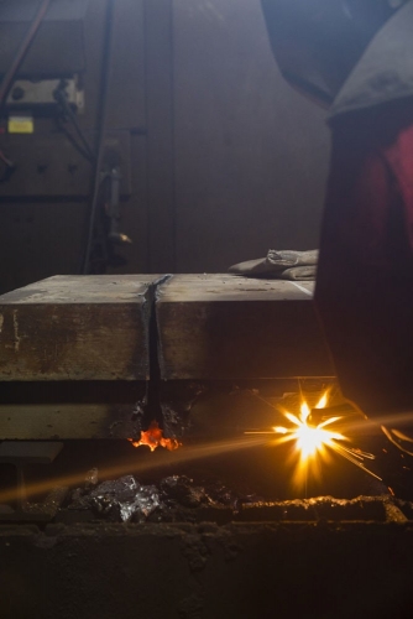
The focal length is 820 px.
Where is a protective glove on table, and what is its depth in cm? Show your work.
Location: (281, 265)
Edges: (229, 269), (317, 261)
Apparent size = √((317 − 229)² + (269 − 261)²) = 88 px
Real size ≈ 24.0 cm
Distance = focal length × real size ÷ apparent size = 820 × 24.0 ÷ 88 = 223.6 cm
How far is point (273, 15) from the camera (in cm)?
141.4
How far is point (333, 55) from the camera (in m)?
1.382
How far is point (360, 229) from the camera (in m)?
1.333
